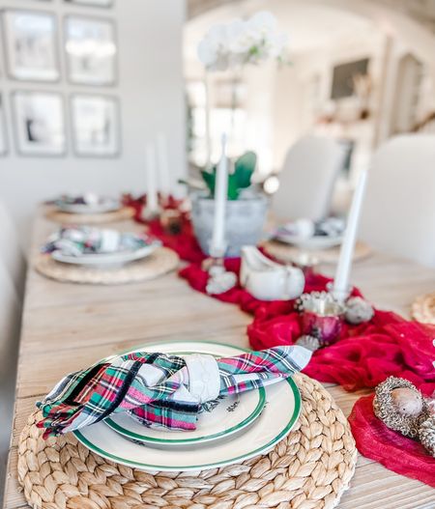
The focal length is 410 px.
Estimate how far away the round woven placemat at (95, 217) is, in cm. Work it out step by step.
Edges: (44, 215), (134, 215)
Real size ≈ 34.5 cm
Apparent size = 134 − 44 = 90 px
Depth = focal length × real size ÷ apparent size = 410 × 34.5 ÷ 90 = 157.2 cm
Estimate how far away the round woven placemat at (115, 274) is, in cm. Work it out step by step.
Edges: (35, 270), (179, 262)
Real size ≈ 32.2 cm
Apparent size = √((179 − 35)² + (270 − 262)²) = 144 px
Depth = focal length × real size ÷ apparent size = 410 × 32.2 ÷ 144 = 91.7 cm
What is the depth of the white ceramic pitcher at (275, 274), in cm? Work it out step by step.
Edges: (240, 259), (303, 290)
Real size ≈ 12.8 cm
Apparent size = √((303 − 240)² + (290 − 259)²) = 70 px
Depth = focal length × real size ÷ apparent size = 410 × 12.8 ÷ 70 = 75.0 cm
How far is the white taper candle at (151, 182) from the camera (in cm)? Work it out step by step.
Edges: (150, 143), (152, 213)
Real size ≈ 25.6 cm
Apparent size = √((152 − 150)² + (213 − 143)²) = 70 px
Depth = focal length × real size ÷ apparent size = 410 × 25.6 ÷ 70 = 149.9 cm
